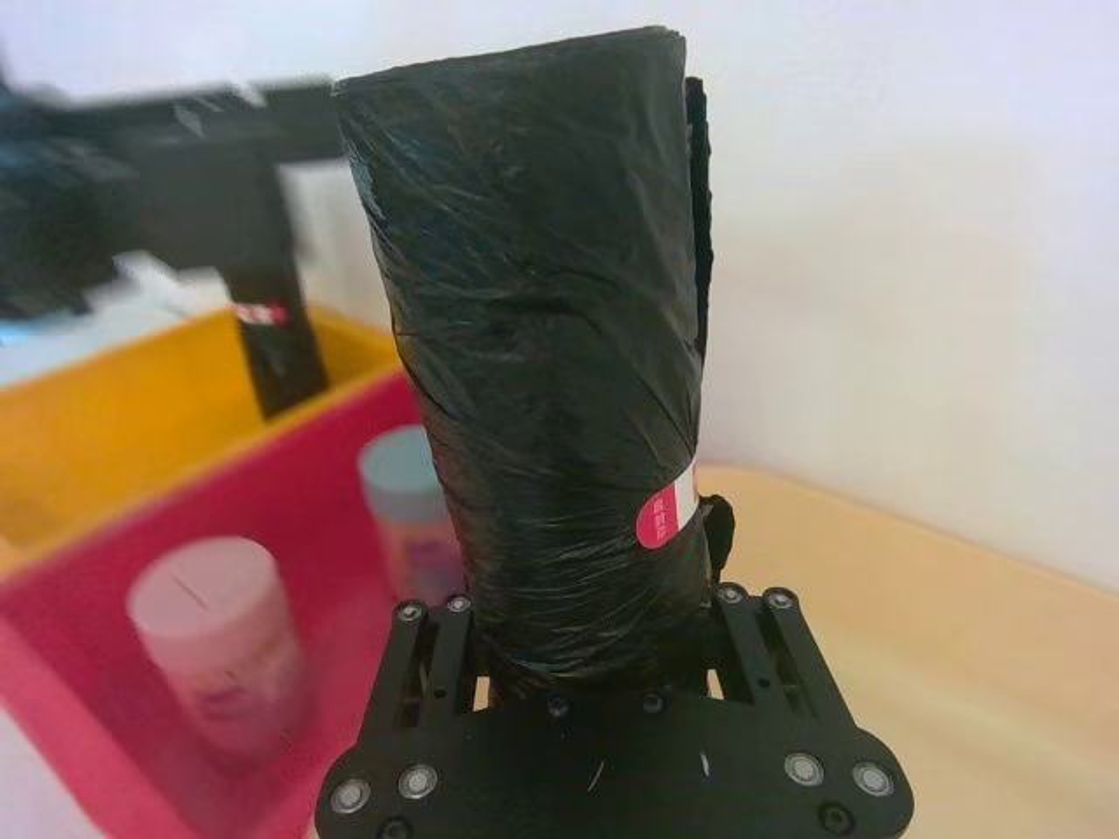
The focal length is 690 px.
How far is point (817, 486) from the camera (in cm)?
30.9
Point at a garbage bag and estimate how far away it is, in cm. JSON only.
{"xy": [521, 173], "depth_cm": 8.2}
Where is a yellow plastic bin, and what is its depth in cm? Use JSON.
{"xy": [98, 436], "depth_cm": 43.6}
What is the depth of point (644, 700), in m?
0.114
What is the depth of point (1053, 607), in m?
0.257
